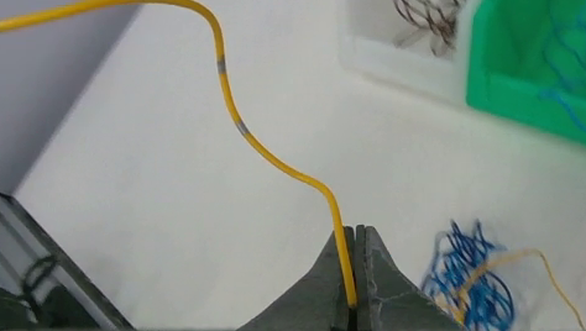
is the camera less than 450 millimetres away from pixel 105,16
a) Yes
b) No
b
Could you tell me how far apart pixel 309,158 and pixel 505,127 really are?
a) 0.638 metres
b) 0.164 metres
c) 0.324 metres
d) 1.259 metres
b
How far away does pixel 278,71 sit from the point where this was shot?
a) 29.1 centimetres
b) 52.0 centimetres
b
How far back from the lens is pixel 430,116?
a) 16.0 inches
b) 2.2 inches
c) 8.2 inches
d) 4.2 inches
a
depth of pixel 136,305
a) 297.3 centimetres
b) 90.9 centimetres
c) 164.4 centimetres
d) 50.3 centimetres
d
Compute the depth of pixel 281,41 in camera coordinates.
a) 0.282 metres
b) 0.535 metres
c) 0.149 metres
b
